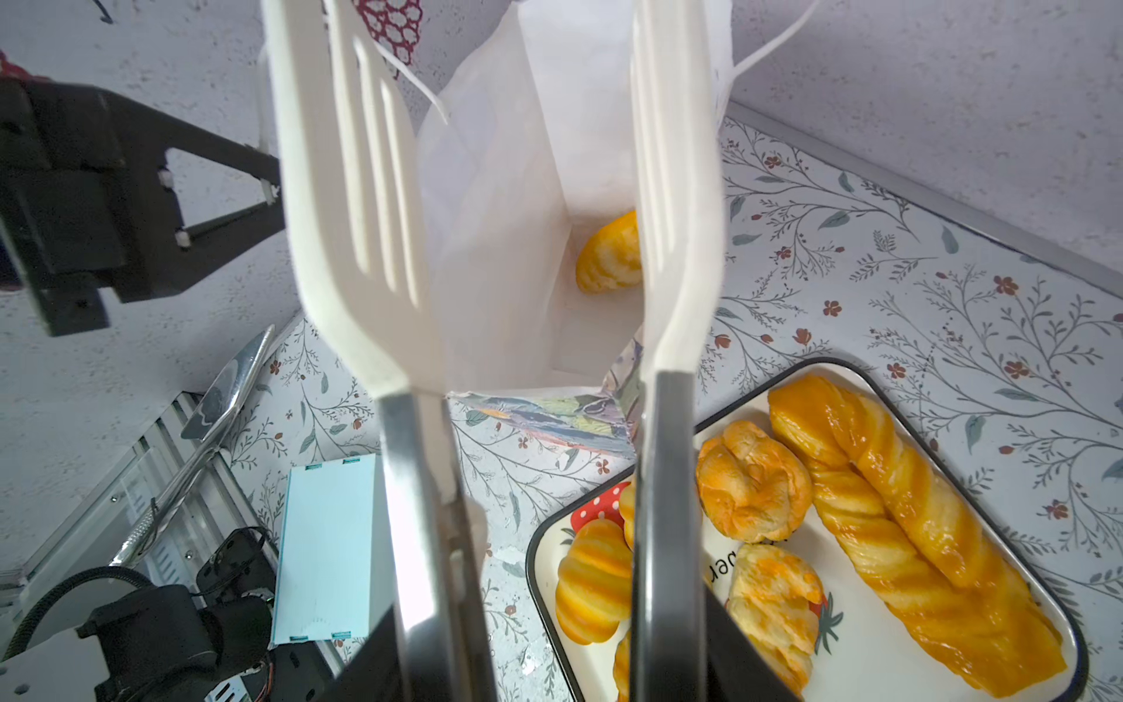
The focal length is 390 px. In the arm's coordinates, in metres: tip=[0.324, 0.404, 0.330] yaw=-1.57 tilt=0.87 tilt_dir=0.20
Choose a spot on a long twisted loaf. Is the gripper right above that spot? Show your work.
Long twisted loaf: at (912, 523)
Where the gripper would land: (553, 565)
Gap right in the picture ≈ 0.215 m
Gap up in the picture ≈ -0.001 m
Picture right, in the arm's axes = (cos(yaw), sin(yaw)) = (cos(-1.57), sin(-1.57)) = (0.001, -1.000)
Picture up, in the arm's axes = (-sin(yaw), cos(yaw)) = (1.000, 0.001)
Move = gap right * picture right + gap up * picture up = 0.215 * (0.001, -1.000) + (-0.001) * (1.000, 0.001) = (-0.001, -0.215) m
New position = tip + move = (0.324, 0.404) + (-0.001, -0.215) = (0.323, 0.189) m
Length of the move = sqrt((-0.001)^2 + (-0.215)^2) = 0.215 m
Lined up (within 0.02 m)? 0.215 >= 0.02, so no
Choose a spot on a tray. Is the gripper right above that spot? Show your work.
Tray: at (534, 565)
Where the gripper would land: (553, 565)
Gap right in the picture ≈ -0.091 m
Gap up in the picture ≈ -0.034 m
Picture right, in the arm's axes = (cos(yaw), sin(yaw)) = (cos(-1.57), sin(-1.57)) = (0.001, -1.000)
Picture up, in the arm's axes = (-sin(yaw), cos(yaw)) = (1.000, 0.001)
Move = gap right * picture right + gap up * picture up = -0.091 * (0.001, -1.000) + (-0.034) * (1.000, 0.001) = (-0.034, 0.091) m
New position = tip + move = (0.324, 0.404) + (-0.034, 0.091) = (0.290, 0.495) m
Length of the move = sqrt((-0.034)^2 + 0.091^2) = 0.097 m
Lined up (within 0.02 m)? 0.097 >= 0.02, so no
